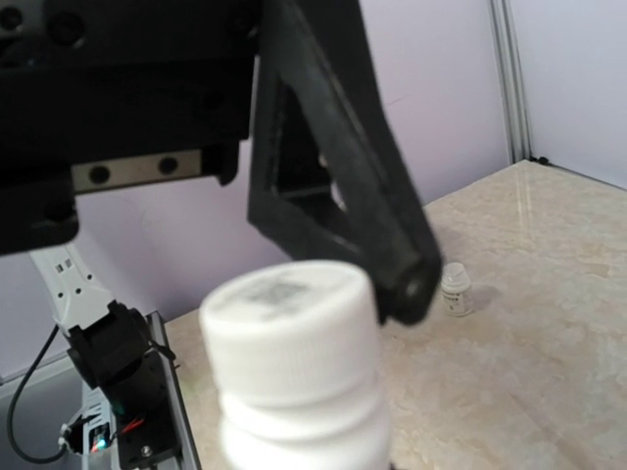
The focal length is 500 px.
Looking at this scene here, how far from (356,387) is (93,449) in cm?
57.9

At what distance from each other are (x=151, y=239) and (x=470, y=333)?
1.551ft

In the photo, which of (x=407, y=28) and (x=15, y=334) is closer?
(x=15, y=334)

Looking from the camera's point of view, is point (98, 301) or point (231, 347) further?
point (98, 301)

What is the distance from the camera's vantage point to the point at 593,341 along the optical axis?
469 mm

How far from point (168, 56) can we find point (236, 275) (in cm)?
71.3

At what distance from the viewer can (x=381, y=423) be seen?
70 mm

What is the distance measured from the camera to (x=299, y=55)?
0.097m

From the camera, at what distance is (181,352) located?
65.8 cm

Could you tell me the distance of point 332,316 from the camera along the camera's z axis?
62 millimetres

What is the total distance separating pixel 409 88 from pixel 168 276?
0.506 metres

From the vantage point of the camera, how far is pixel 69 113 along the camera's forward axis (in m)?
0.110

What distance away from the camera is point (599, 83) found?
71.1 cm

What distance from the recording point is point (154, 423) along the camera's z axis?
0.530 m

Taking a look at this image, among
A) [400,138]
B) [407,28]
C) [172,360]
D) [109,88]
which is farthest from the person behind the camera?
[400,138]

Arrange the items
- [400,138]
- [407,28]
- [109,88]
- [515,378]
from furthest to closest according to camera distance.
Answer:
[400,138] > [407,28] > [515,378] > [109,88]

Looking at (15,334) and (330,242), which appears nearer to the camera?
(330,242)

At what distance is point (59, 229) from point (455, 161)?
86.4 cm

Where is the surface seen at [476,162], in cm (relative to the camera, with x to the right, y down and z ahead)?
(32.2, -14.0, 92.7)

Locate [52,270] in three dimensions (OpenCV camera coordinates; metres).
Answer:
(-0.244, 0.034, 0.445)

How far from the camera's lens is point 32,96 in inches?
4.07

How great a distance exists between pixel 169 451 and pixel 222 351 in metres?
0.495

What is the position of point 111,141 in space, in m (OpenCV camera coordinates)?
(-0.050, -0.024, 0.122)
